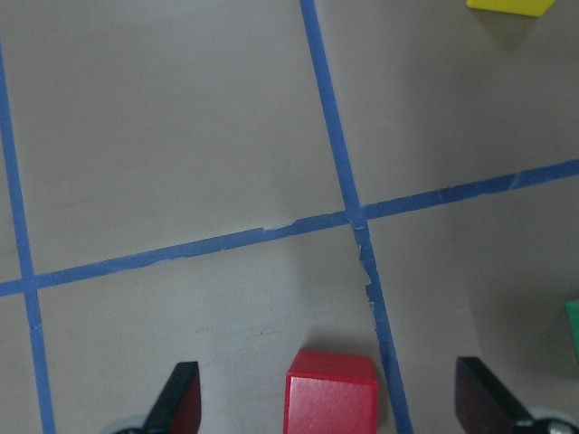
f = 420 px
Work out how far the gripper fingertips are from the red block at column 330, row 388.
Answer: roughly 3 in
